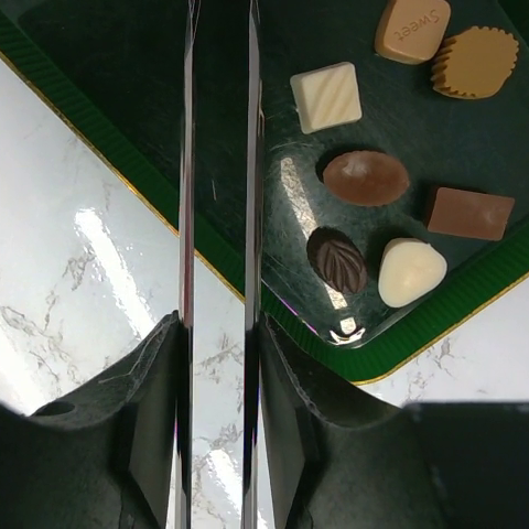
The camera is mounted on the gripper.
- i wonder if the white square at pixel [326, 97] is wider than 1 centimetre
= Yep
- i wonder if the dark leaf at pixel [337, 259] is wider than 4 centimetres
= Nope
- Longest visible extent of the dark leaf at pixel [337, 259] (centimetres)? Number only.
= 3.8
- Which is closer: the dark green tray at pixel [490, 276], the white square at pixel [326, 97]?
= white square
